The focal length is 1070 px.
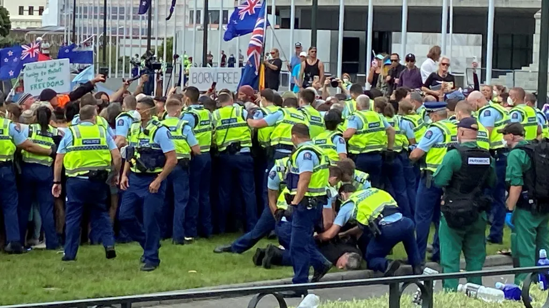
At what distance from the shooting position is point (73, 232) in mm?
12484

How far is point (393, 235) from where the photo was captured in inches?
458

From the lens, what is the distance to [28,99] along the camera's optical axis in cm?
1611

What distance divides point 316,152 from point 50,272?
3462mm

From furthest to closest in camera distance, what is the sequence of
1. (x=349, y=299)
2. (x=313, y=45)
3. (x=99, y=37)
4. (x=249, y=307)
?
(x=99, y=37), (x=313, y=45), (x=349, y=299), (x=249, y=307)

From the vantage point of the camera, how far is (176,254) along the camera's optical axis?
13.3 meters

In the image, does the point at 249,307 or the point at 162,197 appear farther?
the point at 162,197

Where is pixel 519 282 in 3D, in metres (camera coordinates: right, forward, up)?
(2.09, 9.19, -1.10)

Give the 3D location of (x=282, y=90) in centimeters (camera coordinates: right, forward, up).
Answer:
(24, 3284, 193)

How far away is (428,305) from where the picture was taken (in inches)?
289

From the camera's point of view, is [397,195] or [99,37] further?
[99,37]

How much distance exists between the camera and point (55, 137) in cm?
1327

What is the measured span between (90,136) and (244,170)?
9.68 feet

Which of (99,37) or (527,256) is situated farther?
(99,37)

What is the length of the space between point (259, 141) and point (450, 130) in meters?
3.01

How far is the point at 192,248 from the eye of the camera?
13.9 metres

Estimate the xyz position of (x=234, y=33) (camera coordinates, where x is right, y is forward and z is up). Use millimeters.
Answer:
(-879, 23344, 2620)

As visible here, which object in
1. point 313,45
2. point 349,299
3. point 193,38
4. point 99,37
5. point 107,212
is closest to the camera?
point 349,299

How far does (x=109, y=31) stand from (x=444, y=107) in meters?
50.8

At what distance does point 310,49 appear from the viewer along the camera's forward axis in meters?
21.5

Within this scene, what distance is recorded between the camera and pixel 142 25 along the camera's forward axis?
221 feet

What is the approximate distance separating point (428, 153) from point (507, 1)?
41942mm

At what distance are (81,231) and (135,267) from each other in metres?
1.78
